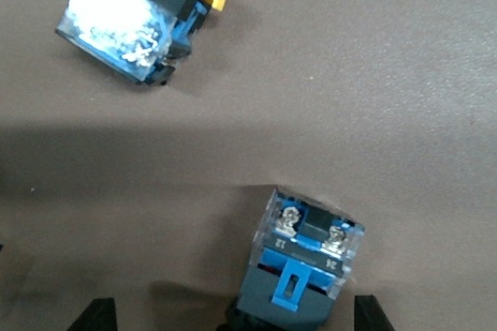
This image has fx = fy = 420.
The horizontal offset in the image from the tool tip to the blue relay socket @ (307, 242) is 1.0 inches to the right.
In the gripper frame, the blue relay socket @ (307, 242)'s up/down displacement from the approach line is 1.4 inches up.
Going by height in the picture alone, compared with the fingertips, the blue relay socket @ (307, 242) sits higher.
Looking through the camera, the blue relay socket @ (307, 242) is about 5.1 inches away.
